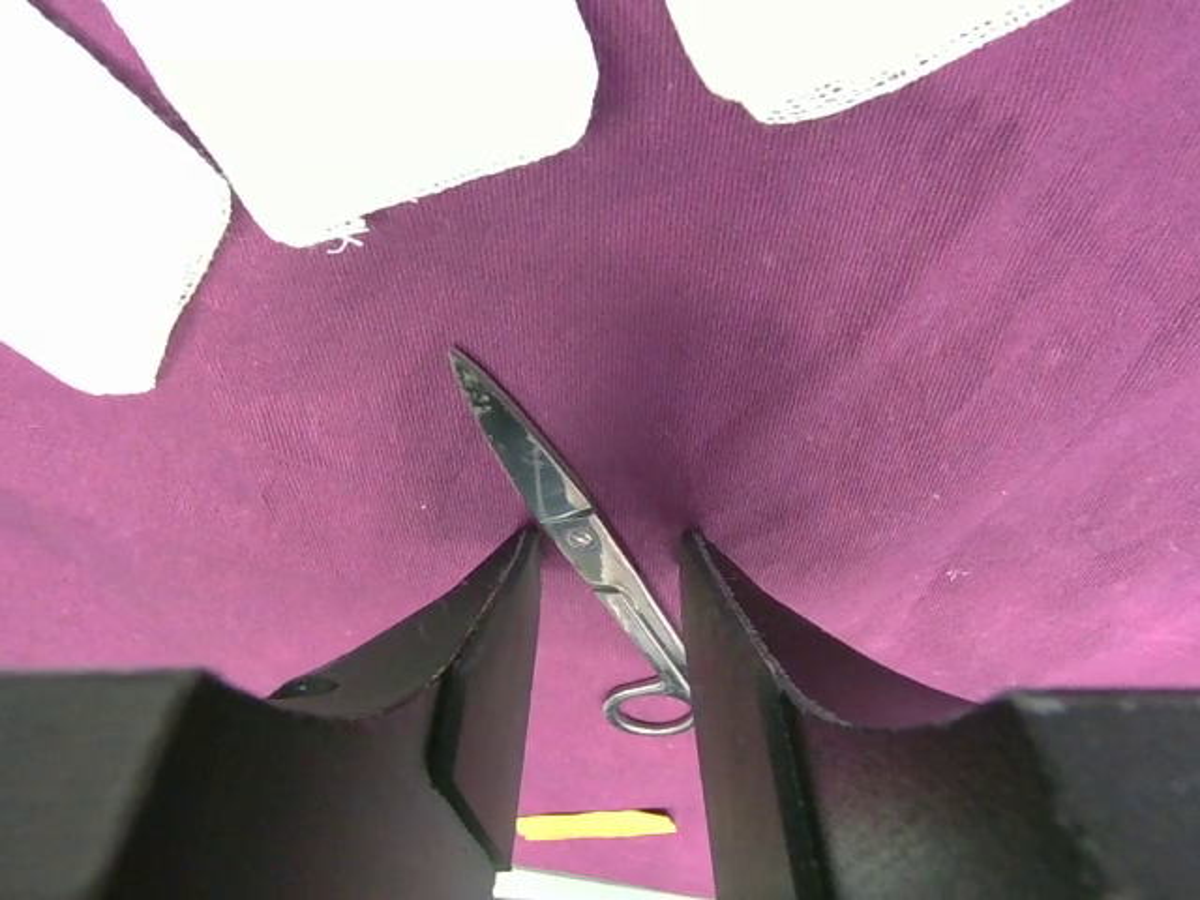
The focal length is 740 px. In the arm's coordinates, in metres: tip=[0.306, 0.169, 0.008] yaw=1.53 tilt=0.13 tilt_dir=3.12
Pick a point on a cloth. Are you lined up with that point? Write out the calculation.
Cloth: pixel (98, 276)
Spot straight below the gripper: (608, 550)
Gap right in the image ~ -0.068 m
Gap up in the image ~ 0.066 m
Image right, in the arm's axes = (cos(yaw), sin(yaw)) = (cos(1.53), sin(1.53)) = (0.041, 0.999)
Image up, in the arm's axes = (-sin(yaw), cos(yaw)) = (-0.999, 0.041)
Move = gap right * image right + gap up * image up = -0.068 * (0.041, 0.999) + 0.066 * (-0.999, 0.041) = (-0.069, -0.065) m
Target = tip + move = (0.306, 0.169) + (-0.069, -0.065) = (0.237, 0.104) m
Length of the move = sqrt((-0.069)**2 + (-0.065)**2) = 0.095 m
Lined up (within 0.02 m)? 0.095 >= 0.02, so no
